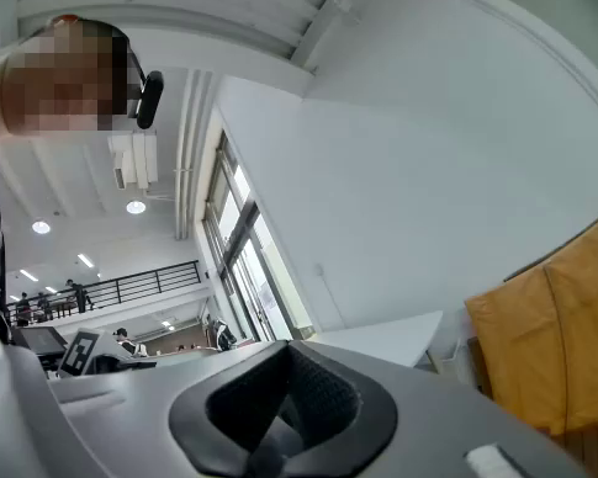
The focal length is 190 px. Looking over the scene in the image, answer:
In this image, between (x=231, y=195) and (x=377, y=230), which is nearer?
(x=377, y=230)

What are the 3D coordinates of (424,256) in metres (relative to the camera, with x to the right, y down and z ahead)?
(0.671, 0.089, 0.893)

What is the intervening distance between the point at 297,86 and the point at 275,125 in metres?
0.51

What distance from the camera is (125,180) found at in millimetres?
3370

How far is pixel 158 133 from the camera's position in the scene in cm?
356.7

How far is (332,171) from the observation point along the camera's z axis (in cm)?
127.6

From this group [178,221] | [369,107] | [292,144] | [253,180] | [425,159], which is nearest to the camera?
[425,159]

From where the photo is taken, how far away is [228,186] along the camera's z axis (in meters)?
3.85

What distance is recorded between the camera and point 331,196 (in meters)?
1.32

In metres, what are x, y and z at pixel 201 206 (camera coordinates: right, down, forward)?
(-3.055, -1.060, 5.385)

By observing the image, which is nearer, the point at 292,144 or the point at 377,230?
the point at 377,230

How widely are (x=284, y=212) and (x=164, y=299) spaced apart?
5.64 m

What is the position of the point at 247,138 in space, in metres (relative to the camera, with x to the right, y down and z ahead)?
(-0.637, -1.279, 2.148)

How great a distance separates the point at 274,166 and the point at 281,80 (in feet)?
2.64

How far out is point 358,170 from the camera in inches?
44.24

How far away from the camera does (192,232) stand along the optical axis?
6.29 meters

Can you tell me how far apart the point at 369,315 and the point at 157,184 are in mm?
6365

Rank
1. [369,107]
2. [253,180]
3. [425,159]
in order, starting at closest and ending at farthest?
[425,159], [369,107], [253,180]

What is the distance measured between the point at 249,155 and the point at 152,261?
223.23 inches

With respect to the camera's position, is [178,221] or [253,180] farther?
[178,221]

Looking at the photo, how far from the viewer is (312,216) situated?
4.891 feet

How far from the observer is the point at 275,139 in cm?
171.1

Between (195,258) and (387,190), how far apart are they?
22.258 feet
